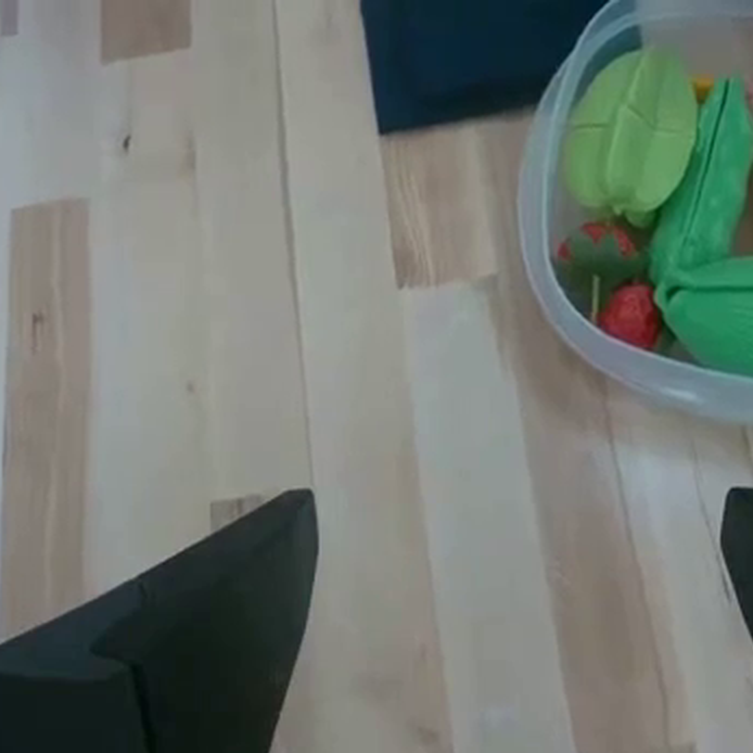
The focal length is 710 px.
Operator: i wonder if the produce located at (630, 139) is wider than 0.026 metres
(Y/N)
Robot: Y
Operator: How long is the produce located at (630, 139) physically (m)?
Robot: 0.069 metres
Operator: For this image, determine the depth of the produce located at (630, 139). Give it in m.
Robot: 0.268 metres
